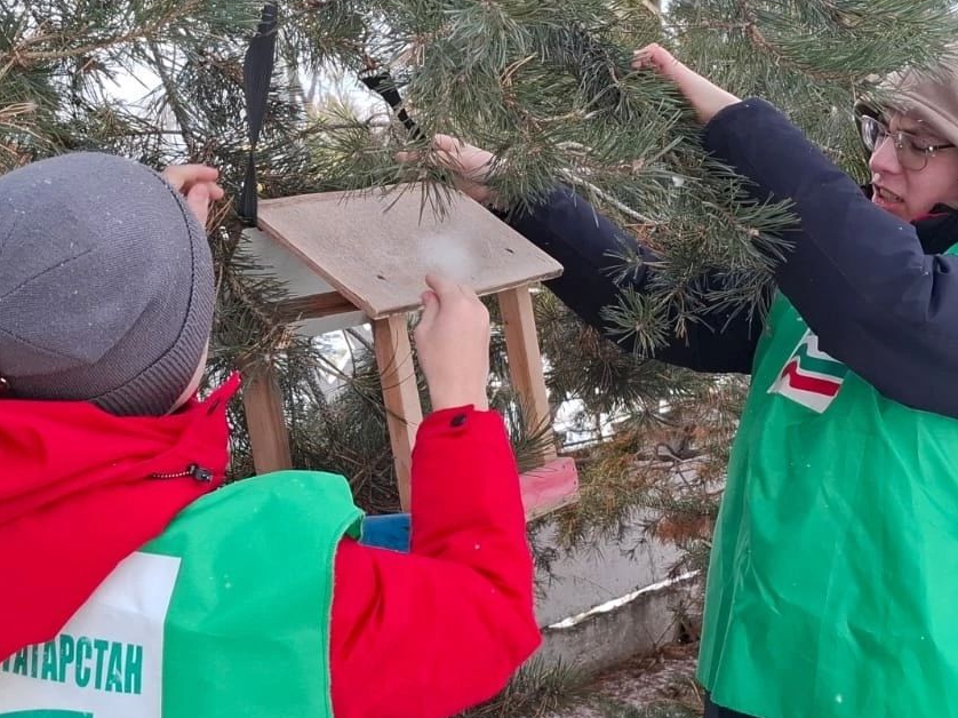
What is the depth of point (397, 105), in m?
1.315
